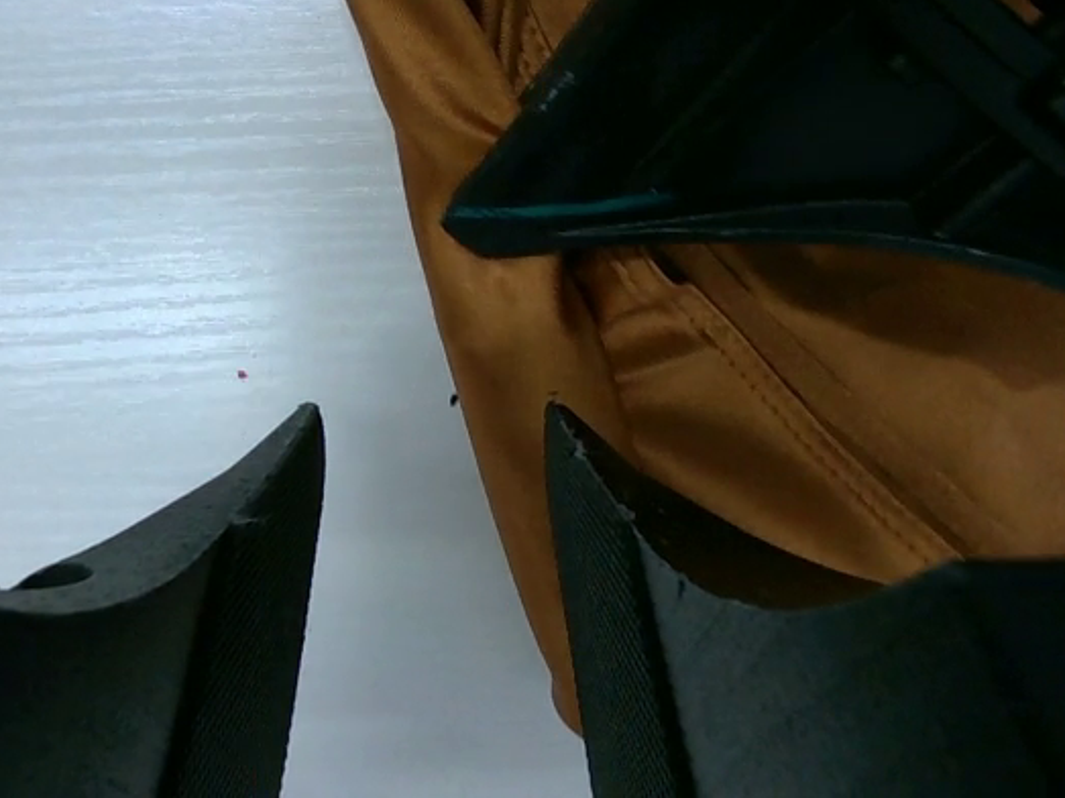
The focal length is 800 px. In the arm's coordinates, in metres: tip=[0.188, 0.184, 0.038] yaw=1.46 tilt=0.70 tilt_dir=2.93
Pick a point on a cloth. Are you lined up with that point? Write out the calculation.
Cloth: pixel (876, 410)
Spot straight below the gripper: (419, 379)
Gap right in the image: about 0.109 m
Gap up in the image: about -0.009 m
Image right, in the arm's axes = (cos(yaw), sin(yaw)) = (cos(1.46), sin(1.46)) = (0.111, 0.994)
Image up, in the arm's axes = (-sin(yaw), cos(yaw)) = (-0.994, 0.111)
Move = gap right * image right + gap up * image up = 0.109 * (0.111, 0.994) + (-0.009) * (-0.994, 0.111) = (0.021, 0.107) m
Goal = tip + move = (0.188, 0.184) + (0.021, 0.107) = (0.209, 0.291) m
Distance to move = sqrt(0.021^2 + 0.107^2) = 0.109 m
Lined up (within 0.02 m)? 0.109 >= 0.02, so no
